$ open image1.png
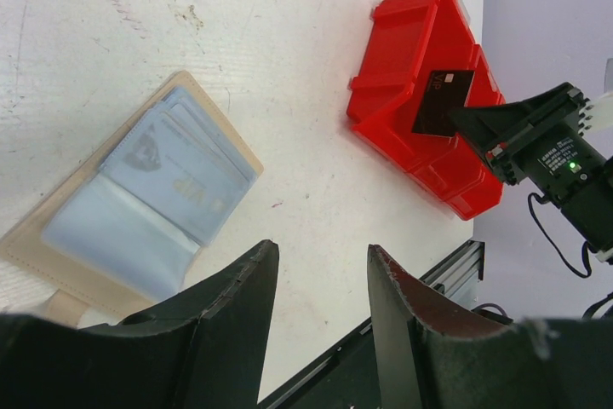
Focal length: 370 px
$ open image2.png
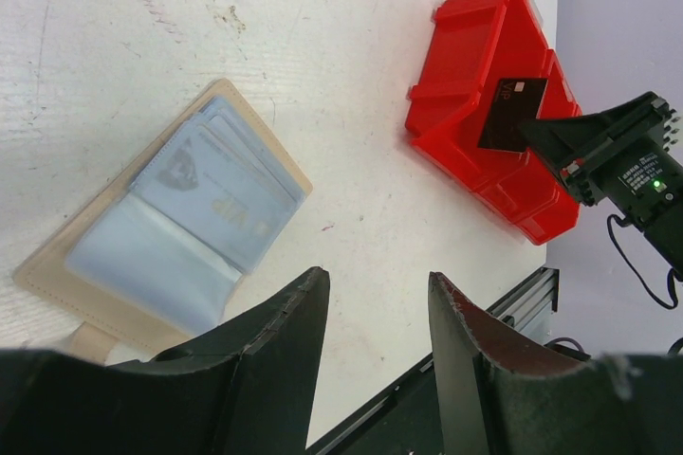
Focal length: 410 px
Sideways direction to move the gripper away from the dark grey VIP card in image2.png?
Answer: left
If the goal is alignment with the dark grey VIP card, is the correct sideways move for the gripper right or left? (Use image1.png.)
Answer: right
